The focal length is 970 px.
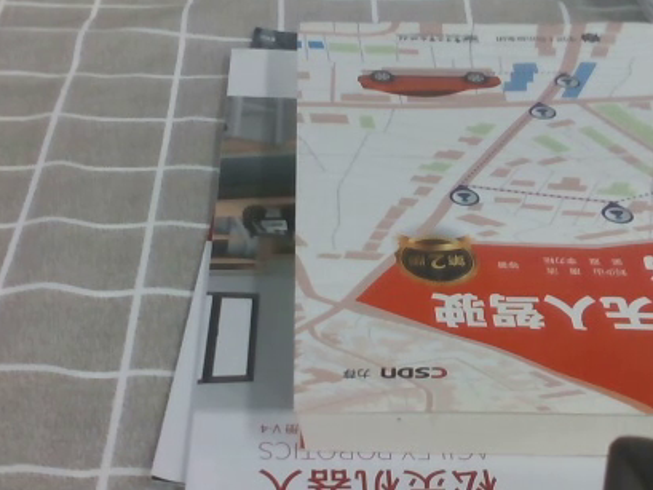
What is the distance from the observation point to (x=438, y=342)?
0.924 feet

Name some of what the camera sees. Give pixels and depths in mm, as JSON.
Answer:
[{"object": "red map book", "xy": [558, 260], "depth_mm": 314}]

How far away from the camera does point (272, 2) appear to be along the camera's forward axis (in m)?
0.528

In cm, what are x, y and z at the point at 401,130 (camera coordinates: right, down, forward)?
(2.9, -4.5, 38.4)

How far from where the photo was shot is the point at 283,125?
41.5 cm

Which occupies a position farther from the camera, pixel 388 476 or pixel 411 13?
pixel 411 13

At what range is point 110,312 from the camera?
0.335m

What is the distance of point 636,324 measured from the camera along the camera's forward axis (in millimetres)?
288

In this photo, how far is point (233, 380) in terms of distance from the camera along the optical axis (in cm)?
29.7

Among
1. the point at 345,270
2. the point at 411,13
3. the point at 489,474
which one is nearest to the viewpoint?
the point at 489,474

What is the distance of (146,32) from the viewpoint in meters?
0.503

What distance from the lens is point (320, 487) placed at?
26.5 centimetres

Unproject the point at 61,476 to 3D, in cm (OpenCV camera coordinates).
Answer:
(-7.7, 6.7, 27.8)

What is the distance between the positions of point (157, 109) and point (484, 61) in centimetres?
14.7

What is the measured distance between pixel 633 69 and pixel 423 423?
0.227m

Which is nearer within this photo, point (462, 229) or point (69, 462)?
point (69, 462)

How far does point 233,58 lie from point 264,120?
6.4 centimetres

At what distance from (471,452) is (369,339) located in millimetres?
44
